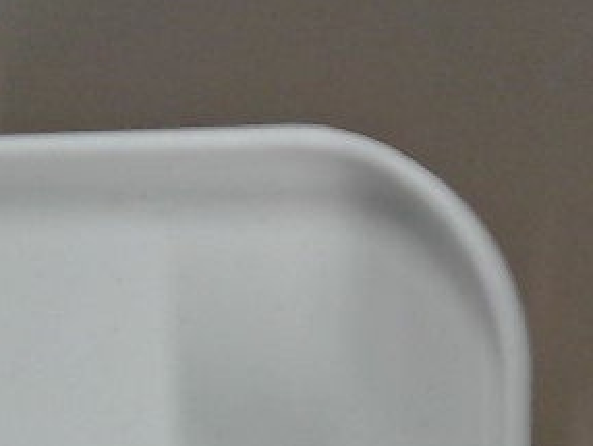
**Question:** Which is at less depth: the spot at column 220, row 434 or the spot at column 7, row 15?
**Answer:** Looks like the spot at column 220, row 434.

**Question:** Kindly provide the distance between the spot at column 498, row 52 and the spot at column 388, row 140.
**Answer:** About 3.5 centimeters, straight-line.

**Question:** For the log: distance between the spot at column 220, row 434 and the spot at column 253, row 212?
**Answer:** Best guess: 5.0 centimeters.

